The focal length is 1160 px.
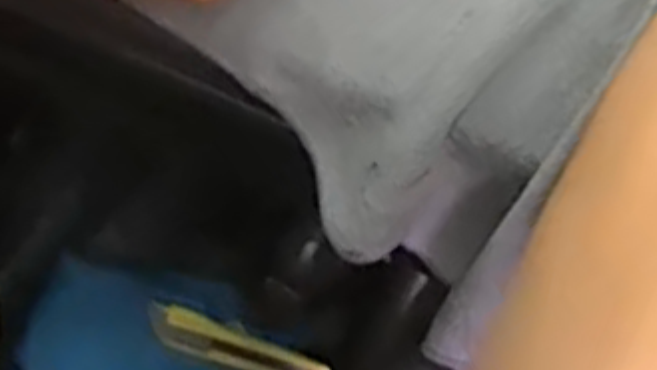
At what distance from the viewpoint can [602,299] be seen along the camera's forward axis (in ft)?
0.842

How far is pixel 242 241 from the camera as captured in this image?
100.1cm

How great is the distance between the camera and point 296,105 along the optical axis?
380 mm

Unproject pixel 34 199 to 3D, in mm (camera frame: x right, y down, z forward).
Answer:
(-245, 11, 985)

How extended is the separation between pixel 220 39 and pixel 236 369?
23.90 inches

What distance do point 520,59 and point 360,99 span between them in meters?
0.061

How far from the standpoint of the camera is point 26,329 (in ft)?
3.048

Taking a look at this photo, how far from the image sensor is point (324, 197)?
0.391m

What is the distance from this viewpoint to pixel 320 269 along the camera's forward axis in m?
0.823

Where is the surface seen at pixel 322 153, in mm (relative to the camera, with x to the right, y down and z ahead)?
(-2, -11, 389)

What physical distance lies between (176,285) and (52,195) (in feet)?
0.462

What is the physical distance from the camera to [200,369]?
3.095 feet

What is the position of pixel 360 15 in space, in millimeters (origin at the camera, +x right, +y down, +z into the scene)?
(9, -49, 335)

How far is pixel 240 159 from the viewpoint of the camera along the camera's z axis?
3.312 ft

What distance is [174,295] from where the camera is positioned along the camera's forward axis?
3.121 ft
